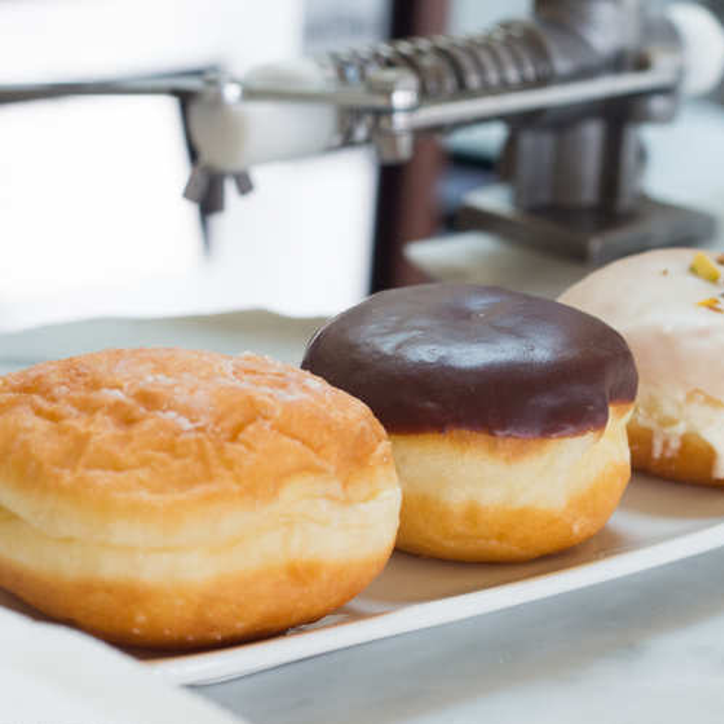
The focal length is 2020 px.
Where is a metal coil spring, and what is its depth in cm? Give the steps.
Position in the image: (448, 66)
Endpoints: (343, 83), (547, 51)
Size in the image = √((547 - 343)² + (83 - 51)²) = 206 px
Actual size ≈ 7.3 cm
Depth = focal length · actual size / size in the image = 2020 · 7.3 / 206 = 71.6 cm
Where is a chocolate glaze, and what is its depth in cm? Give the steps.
Position in the image: (476, 362)
Endpoints: (307, 348), (636, 377)
Size in the image = √((636 - 307)² + (377 - 348)²) = 330 px
Actual size ≈ 8.4 cm
Depth = focal length · actual size / size in the image = 2020 · 8.4 / 330 = 51.4 cm
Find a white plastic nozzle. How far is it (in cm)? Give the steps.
Position in the image: (263, 121)
Endpoints: (194, 143), (333, 105)
Size in the image = √((333 - 194)² + (143 - 105)²) = 144 px
Actual size ≈ 4.7 cm
Depth = focal length · actual size / size in the image = 2020 · 4.7 / 144 = 65.9 cm
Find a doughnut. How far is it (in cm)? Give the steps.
Position in the image: (489, 415)
Endpoints: (355, 307), (611, 511)
Size in the image = √((611 - 355)² + (511 - 307)²) = 327 px
Actual size ≈ 8.3 cm
Depth = focal length · actual size / size in the image = 2020 · 8.3 / 327 = 51.3 cm
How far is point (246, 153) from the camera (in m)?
0.650
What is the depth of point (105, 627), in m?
0.465
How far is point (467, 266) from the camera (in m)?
0.800
